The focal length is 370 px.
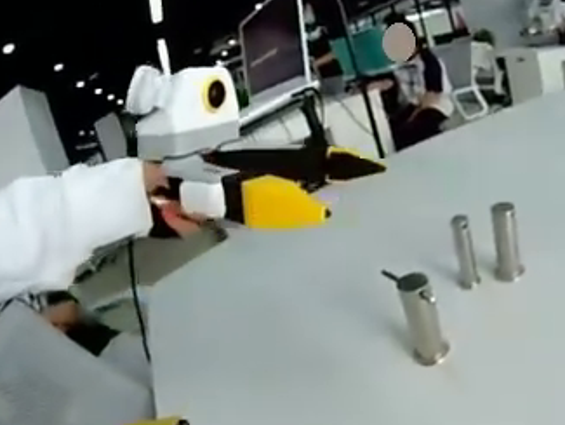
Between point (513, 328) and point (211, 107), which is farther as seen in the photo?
point (211, 107)

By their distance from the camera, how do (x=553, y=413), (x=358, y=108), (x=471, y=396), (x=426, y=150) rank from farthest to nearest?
(x=358, y=108) > (x=426, y=150) > (x=471, y=396) > (x=553, y=413)

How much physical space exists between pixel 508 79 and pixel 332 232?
3.413m

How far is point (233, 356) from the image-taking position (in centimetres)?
31.9

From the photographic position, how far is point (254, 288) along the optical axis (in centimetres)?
41.9

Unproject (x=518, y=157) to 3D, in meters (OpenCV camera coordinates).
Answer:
(0.350, -0.095, 0.474)

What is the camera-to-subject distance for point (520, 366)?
0.178 m

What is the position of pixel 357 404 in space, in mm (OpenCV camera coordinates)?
(44, 124, 213)

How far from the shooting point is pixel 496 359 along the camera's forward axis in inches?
7.58

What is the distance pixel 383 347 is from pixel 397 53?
188.8cm

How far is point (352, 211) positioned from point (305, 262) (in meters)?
0.124

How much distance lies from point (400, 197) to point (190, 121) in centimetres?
33.3

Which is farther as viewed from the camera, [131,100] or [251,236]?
[251,236]

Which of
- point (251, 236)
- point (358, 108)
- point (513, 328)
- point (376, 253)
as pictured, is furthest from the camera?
point (358, 108)

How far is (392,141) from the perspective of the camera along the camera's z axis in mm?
2316

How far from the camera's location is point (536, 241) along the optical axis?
282 mm

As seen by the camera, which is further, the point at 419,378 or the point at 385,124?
the point at 385,124

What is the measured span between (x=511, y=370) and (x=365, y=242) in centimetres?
24.4

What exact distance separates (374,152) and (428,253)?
2010 mm

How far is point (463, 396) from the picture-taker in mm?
181

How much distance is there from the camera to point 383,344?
0.835ft

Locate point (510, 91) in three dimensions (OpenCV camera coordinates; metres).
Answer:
(2.074, -1.251, 2.922)

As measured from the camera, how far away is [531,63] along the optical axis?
2.585 meters
